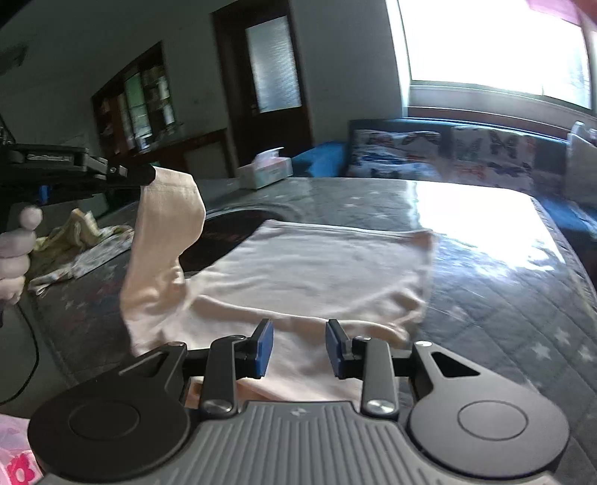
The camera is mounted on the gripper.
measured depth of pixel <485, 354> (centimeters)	19.2
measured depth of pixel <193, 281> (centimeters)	32.9
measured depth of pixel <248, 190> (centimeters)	70.7
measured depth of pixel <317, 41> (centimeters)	168.9
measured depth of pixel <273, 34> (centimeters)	205.9
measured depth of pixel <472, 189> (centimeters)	51.8
